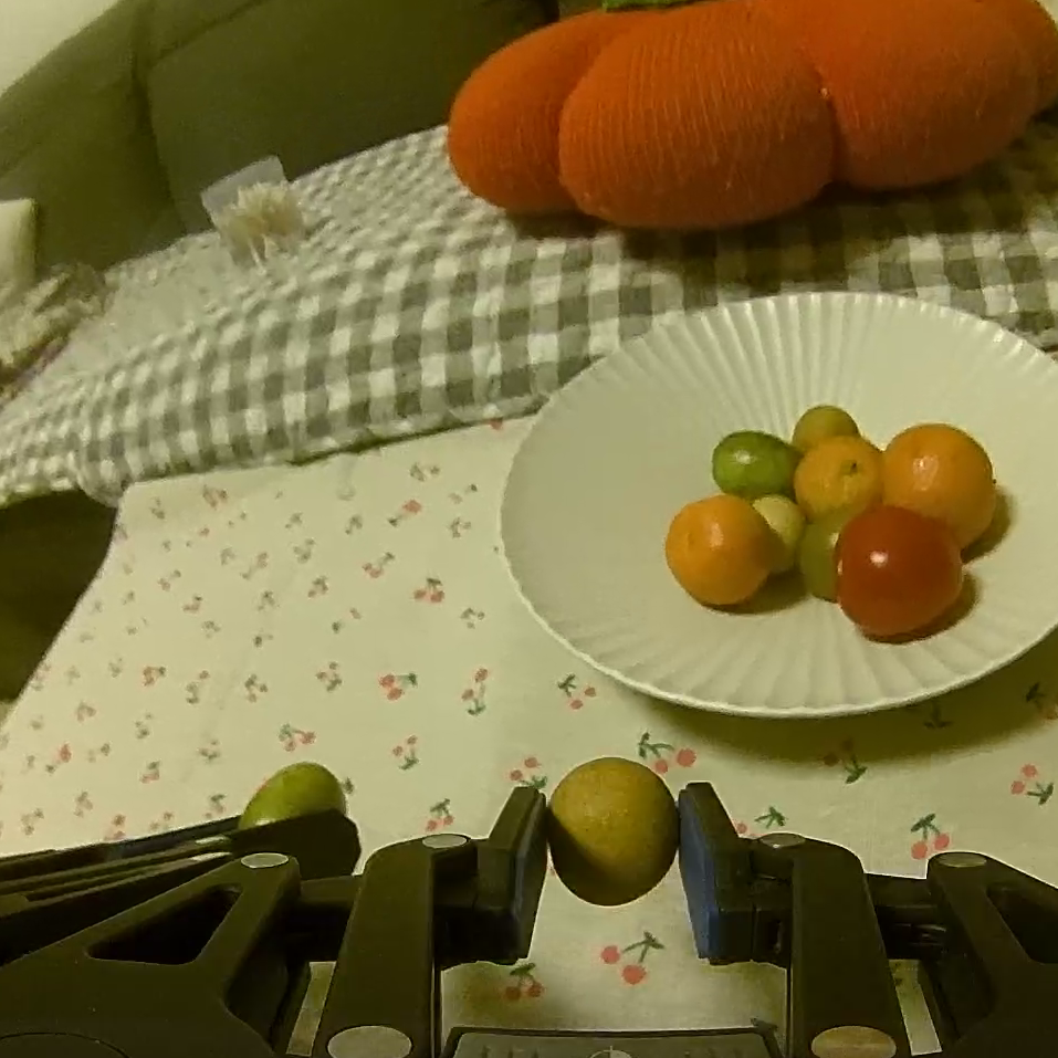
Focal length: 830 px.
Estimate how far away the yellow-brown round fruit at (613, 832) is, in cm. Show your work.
Physical span ~ 2.4 cm
Edge pixels: (604, 757), (622, 904)
Span in the image = sqrt((622 - 604)**2 + (904 - 757)**2) = 148 px
Depth = focal length * physical span / span in the image = 830 * 2.4 / 148 = 13.5 cm
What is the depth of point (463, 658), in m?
0.305
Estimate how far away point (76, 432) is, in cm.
51.6
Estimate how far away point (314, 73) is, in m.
0.782
